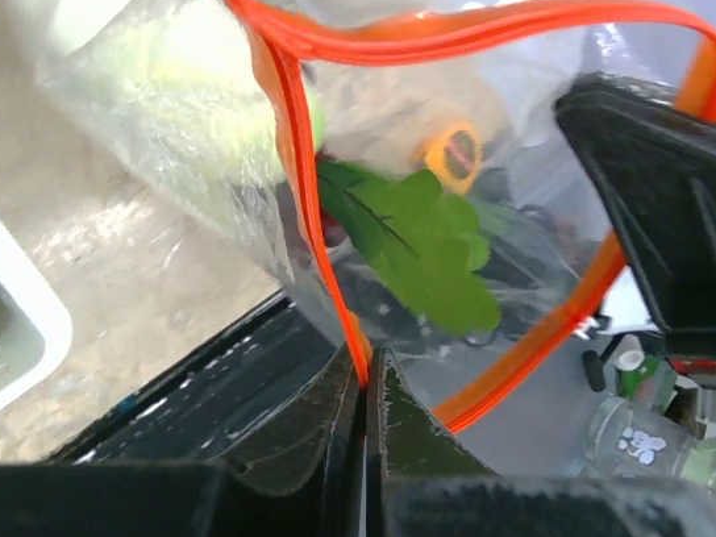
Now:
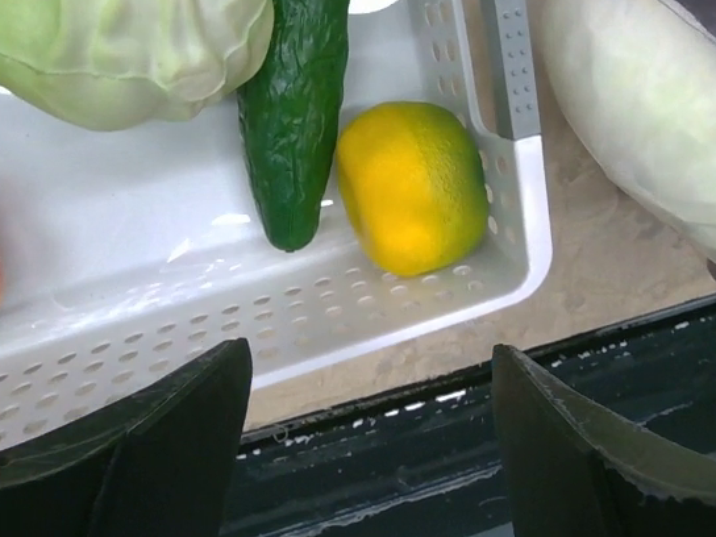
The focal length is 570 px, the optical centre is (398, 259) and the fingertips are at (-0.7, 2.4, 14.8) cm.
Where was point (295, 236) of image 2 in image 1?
out of view
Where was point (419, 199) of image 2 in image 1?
out of view
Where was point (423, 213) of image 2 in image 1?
out of view
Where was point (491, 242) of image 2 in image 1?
[13, 314]
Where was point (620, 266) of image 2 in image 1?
[214, 271]
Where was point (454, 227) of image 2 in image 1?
out of view
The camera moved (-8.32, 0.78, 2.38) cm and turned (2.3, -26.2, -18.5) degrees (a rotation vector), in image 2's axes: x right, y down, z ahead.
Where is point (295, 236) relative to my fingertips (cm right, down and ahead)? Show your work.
Same point in image 1: out of view, so can't triangulate
Estimated depth ≈ 25.2 cm
Right of the camera = (x - centre x) · depth / focal length = (295 - 398) · 25.2 / 570 = -4.6 cm
Down from the camera = (y - centre y) · depth / focal length = (236 - 259) · 25.2 / 570 = -1.0 cm
Offset = (right, down, depth) - fingertips = (-4.6, -1.0, 25.2) - (-0.7, 2.4, 14.8) = (-3.9, -3.4, 10.4) cm
Between the fingers? no
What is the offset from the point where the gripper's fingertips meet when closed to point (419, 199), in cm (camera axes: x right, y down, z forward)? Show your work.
Same point in image 1: out of view, so can't triangulate
Estimated depth ≈ 21.2 cm
Right of the camera = (x - centre x) · depth / focal length = (419 - 398) · 21.2 / 570 = 0.8 cm
Down from the camera = (y - centre y) · depth / focal length = (199 - 259) · 21.2 / 570 = -2.2 cm
Offset = (right, down, depth) - fingertips = (0.8, -2.2, 21.2) - (-0.7, 2.4, 14.8) = (1.5, -4.6, 6.4) cm
Between the fingers? no
